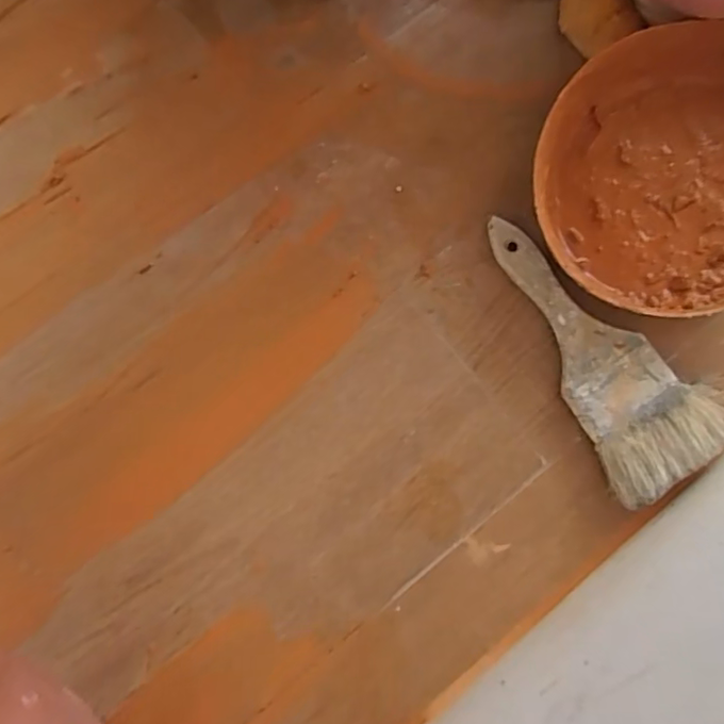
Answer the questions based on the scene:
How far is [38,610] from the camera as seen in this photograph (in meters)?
0.407

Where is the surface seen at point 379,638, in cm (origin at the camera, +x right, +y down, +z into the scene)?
(1.3, 16.4, 37.8)

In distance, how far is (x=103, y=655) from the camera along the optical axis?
398 millimetres

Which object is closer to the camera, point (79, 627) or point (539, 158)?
point (539, 158)

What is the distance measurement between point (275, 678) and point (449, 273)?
271 millimetres

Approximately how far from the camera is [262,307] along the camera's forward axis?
419 mm

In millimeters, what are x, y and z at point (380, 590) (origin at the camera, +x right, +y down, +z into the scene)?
(14, 138, 383)

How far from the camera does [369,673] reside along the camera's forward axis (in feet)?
1.233

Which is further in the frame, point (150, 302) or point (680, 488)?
point (150, 302)

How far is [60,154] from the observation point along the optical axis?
45.1cm

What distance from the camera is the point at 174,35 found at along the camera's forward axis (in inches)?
17.84

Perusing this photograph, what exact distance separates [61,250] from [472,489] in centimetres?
31.6

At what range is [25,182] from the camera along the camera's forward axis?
449mm

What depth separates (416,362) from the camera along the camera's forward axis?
15.75 inches

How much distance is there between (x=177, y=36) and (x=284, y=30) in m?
0.077

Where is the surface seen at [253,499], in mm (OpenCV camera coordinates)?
(-64, 84, 399)

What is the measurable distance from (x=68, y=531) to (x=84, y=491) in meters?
0.025

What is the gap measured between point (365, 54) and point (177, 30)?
0.137 metres

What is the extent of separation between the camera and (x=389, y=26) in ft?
1.440

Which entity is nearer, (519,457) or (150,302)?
(519,457)

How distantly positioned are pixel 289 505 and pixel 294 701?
112 mm
